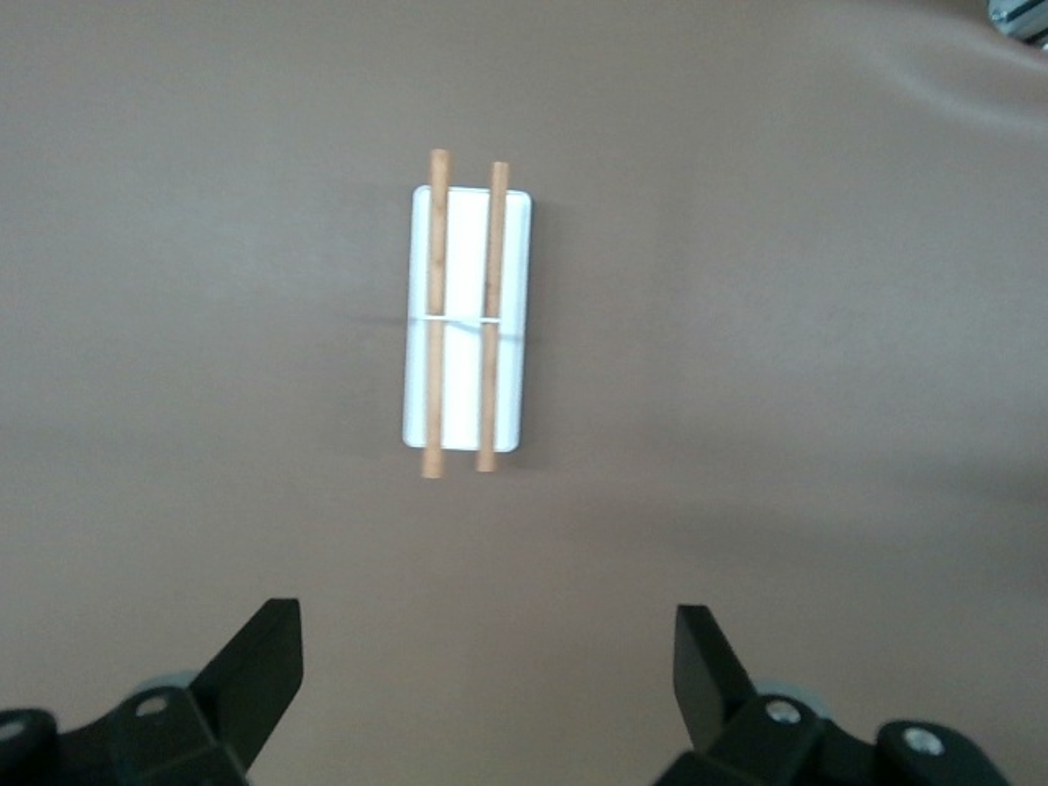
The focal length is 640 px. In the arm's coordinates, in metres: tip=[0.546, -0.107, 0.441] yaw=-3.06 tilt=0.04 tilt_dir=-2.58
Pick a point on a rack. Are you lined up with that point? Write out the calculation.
Rack: pixel (467, 321)
Spot straight below the gripper: (501, 436)
Offset right in the image ≈ -0.023 m
Offset up in the image ≈ 0.101 m
Image right, in the arm's axes = (cos(yaw), sin(yaw)) = (cos(-3.06), sin(-3.06)) = (-0.997, -0.082)
Image up, in the arm's axes = (-sin(yaw), cos(yaw)) = (0.082, -0.997)
Move = offset right · image right + offset up · image up = -0.023 · (-0.997, -0.082) + 0.101 · (0.082, -0.997) = (0.031, -0.099) m
Target = tip + move = (0.546, -0.107) + (0.031, -0.099) = (0.577, -0.206) m
Distance to move = √(0.031² + (-0.099)²) = 0.104 m
Lined up (within 0.02 m)? 0.104 ≥ 0.02, so no
